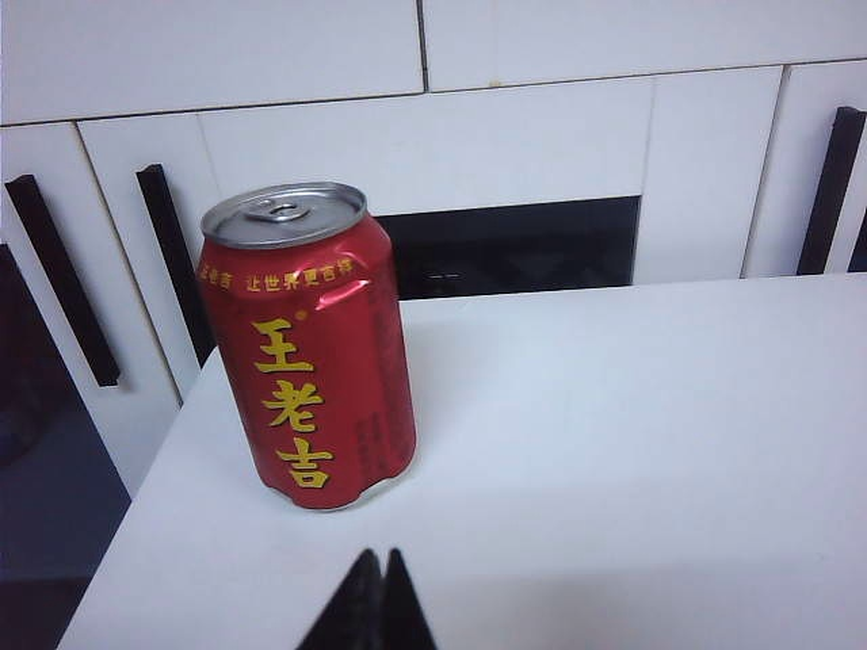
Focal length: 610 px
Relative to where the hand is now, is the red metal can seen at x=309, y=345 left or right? left
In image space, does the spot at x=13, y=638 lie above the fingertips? no
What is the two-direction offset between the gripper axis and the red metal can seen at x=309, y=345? left 3.5cm; down 2.7cm
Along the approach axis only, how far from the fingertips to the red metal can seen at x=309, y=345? 10.0cm
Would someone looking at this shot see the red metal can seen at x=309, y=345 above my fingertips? yes
